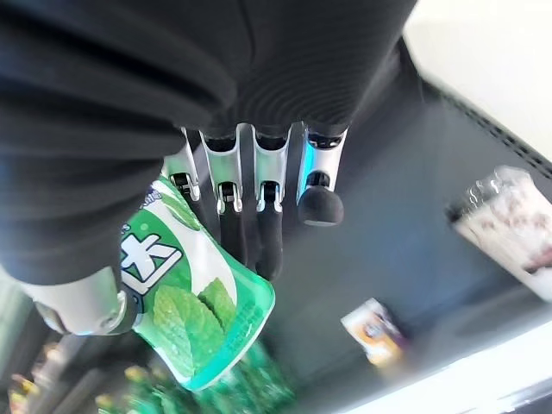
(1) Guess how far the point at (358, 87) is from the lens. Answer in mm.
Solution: ~77 mm.
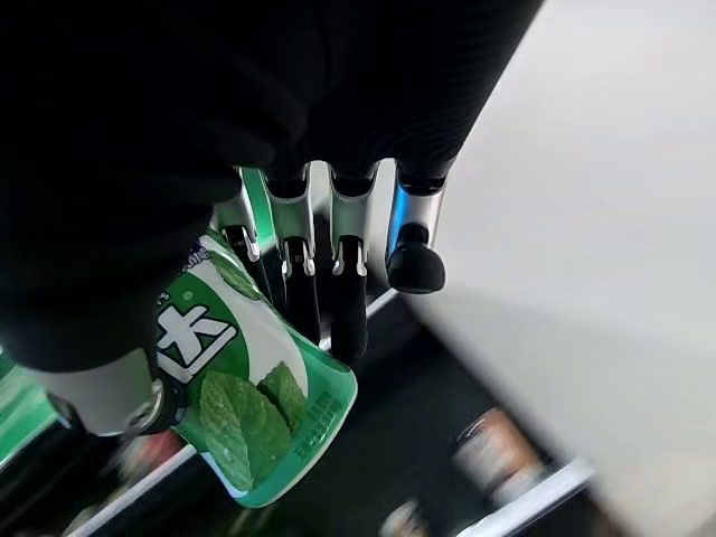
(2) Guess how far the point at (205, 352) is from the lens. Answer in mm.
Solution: ~104 mm.
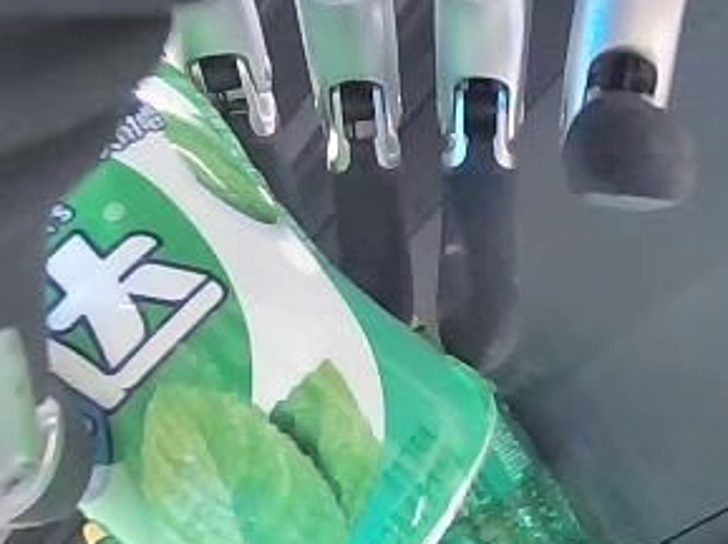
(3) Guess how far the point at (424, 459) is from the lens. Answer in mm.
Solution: ~118 mm.
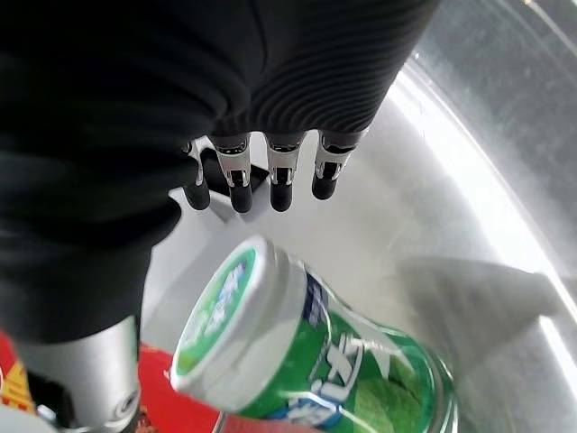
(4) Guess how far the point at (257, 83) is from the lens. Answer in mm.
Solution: ~70 mm.
